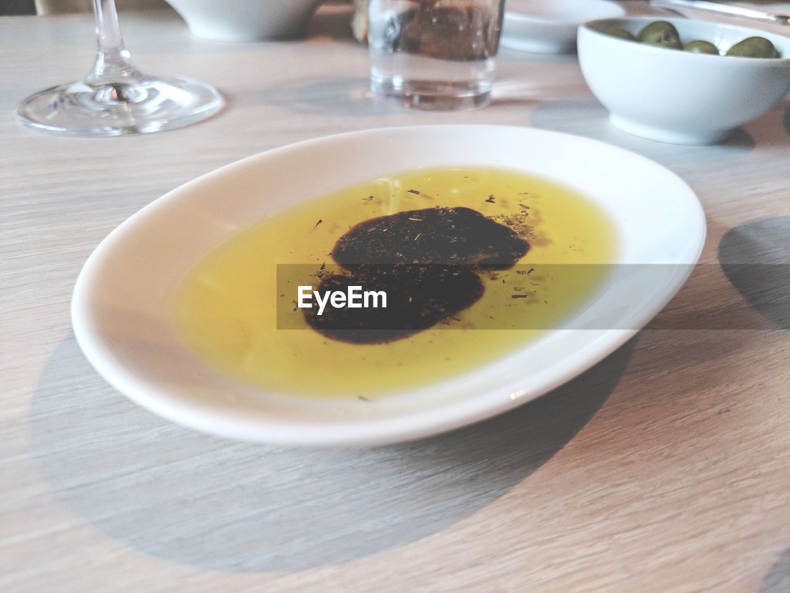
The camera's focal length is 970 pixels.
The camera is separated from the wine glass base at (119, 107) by 401 millimetres.
